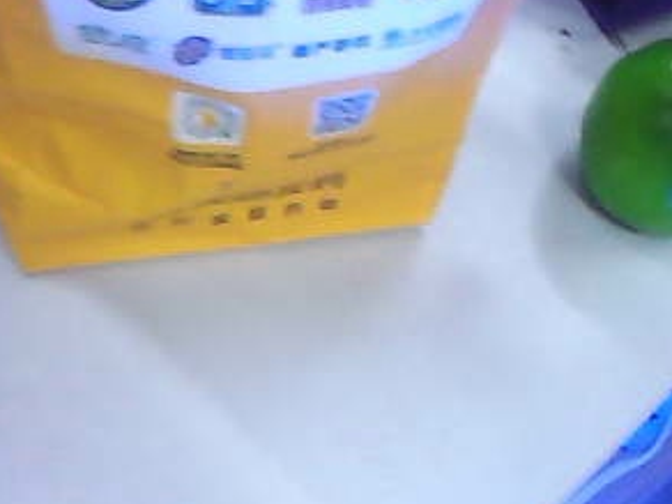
[request] Which lies at the greater depth: the spot at pixel (516, 125) or the spot at pixel (617, 443)?
[reply] the spot at pixel (516, 125)
[request] What's the camera depth reading for the spot at pixel (44, 415)?
[reply] about 35.0 cm
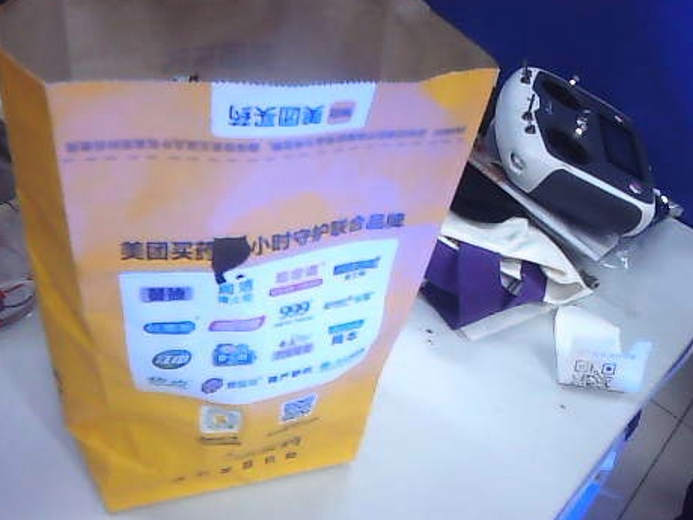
[request] Which lies at the greater depth: the spot at pixel (479, 466) or the spot at pixel (656, 296)?
[reply] the spot at pixel (656, 296)
[request] What's the camera depth reading for the spot at pixel (650, 418)?
[reply] about 156.1 cm
